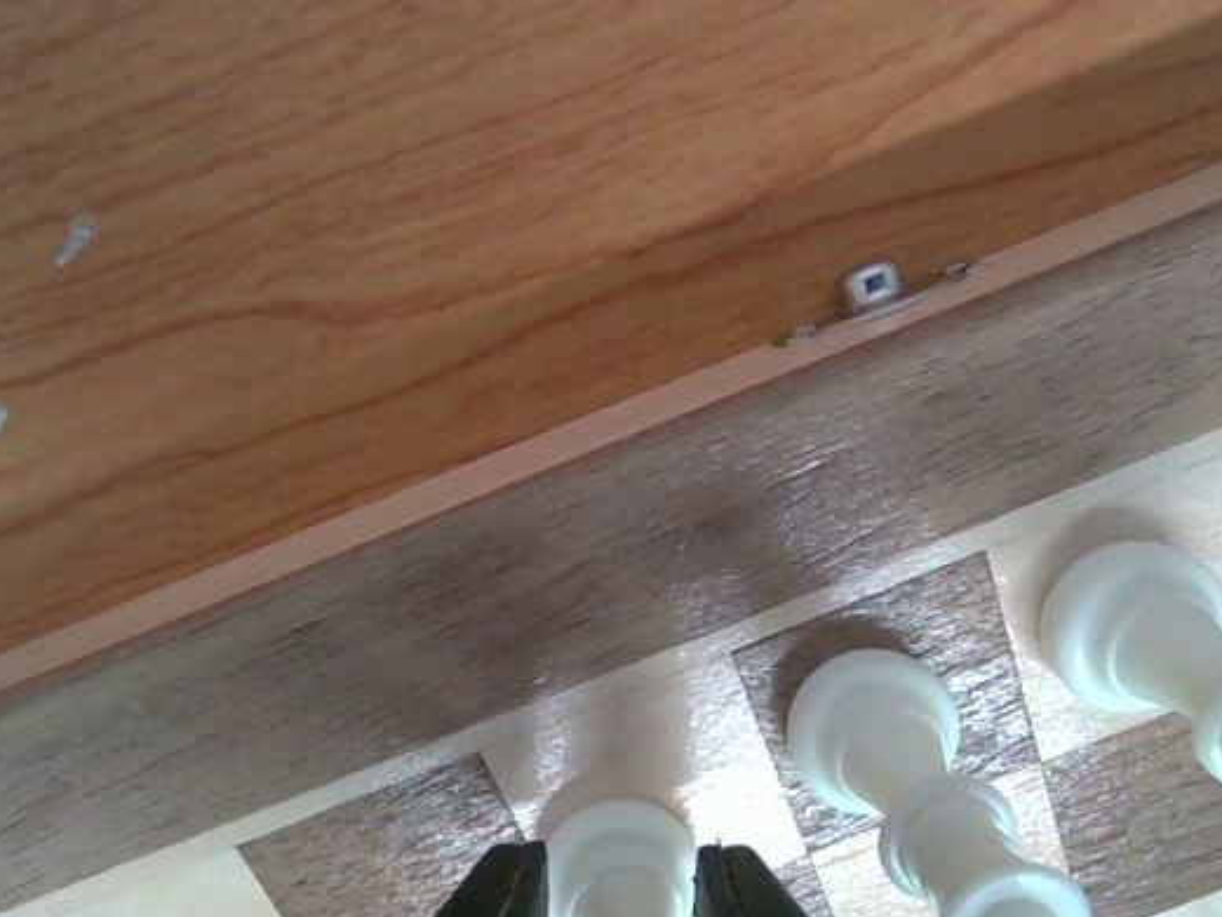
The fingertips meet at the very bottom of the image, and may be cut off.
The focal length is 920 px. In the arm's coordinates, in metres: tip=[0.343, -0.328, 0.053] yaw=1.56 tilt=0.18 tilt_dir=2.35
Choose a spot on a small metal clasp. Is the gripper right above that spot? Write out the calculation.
Small metal clasp: pixel (875, 285)
Where the gripper would land: (625, 900)
Error right in the picture ≈ 0.035 m
Error up in the picture ≈ 0.060 m
Picture right, in the arm's axes = (cos(yaw), sin(yaw)) = (cos(1.56), sin(1.56)) = (0.011, 1.000)
Picture up, in the arm's axes = (-sin(yaw), cos(yaw)) = (-1.000, 0.011)
Move = error right * picture right + error up * picture up = 0.035 * (0.011, 1.000) + 0.060 * (-1.000, 0.011) = (-0.060, 0.036) m
Goal = tip + move = (0.343, -0.328) + (-0.060, 0.036) = (0.283, -0.292) m
Distance to move = sqrt((-0.060)^2 + 0.036^2) = 0.070 m
Lined up (within 0.02 m)? 0.070 >= 0.02, so no
